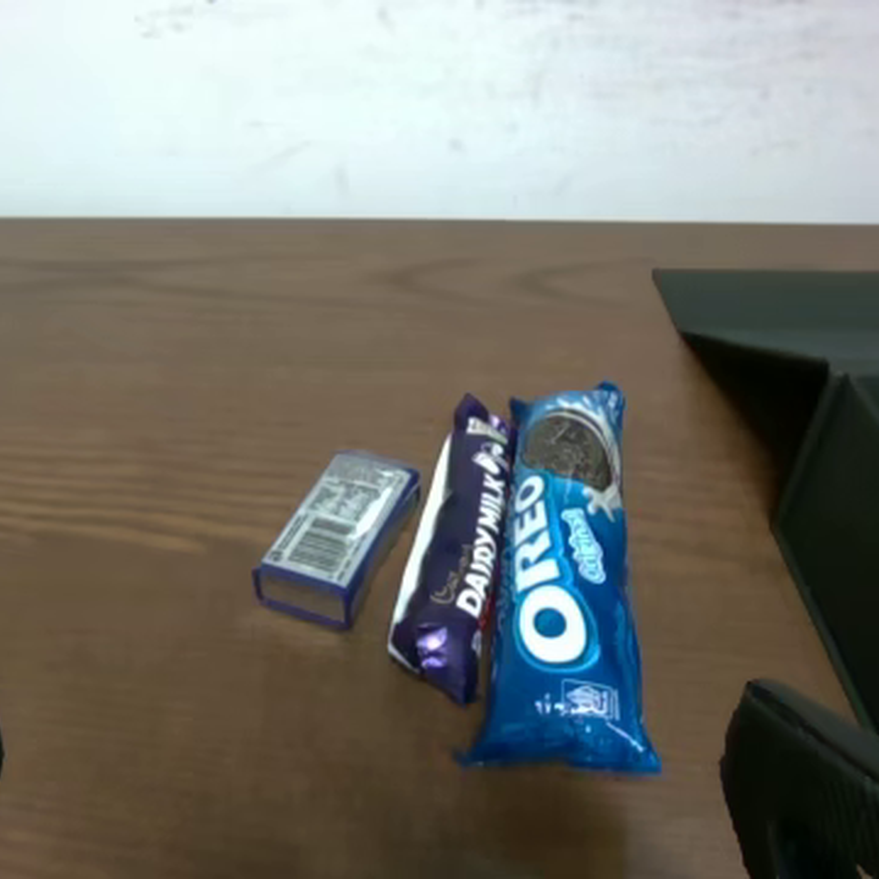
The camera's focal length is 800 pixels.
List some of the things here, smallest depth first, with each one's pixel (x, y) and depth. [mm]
1. blue Oreo cookie packet: [565, 650]; 245 mm
2. purple chocolate bar: [455, 562]; 292 mm

